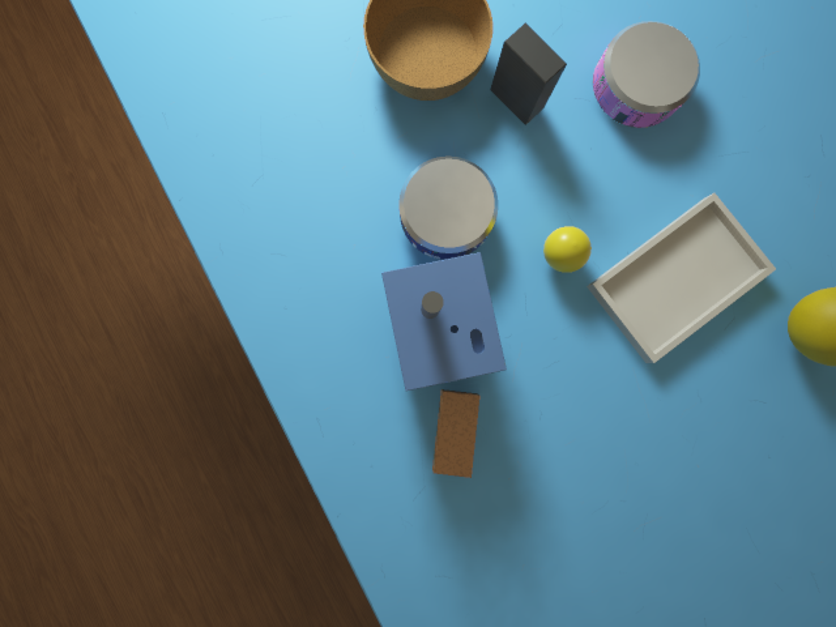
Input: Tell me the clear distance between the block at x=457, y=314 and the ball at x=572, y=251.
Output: 65 mm
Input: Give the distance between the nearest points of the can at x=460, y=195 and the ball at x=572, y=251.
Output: 48 mm
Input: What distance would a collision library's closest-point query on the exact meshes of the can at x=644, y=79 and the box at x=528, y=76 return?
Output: 48 mm
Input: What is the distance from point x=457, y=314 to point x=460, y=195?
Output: 113 mm
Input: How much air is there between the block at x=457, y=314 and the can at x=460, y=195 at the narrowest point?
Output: 12 mm
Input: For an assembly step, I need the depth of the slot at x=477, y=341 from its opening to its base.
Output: 8 mm
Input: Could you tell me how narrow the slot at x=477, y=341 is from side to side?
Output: 9 mm
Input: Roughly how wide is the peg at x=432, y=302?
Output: 14 mm
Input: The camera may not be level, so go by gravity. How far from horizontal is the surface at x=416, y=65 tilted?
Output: 0 deg
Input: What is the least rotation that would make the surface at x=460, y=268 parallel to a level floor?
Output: 0 deg
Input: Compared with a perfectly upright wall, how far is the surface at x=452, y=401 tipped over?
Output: 90 deg
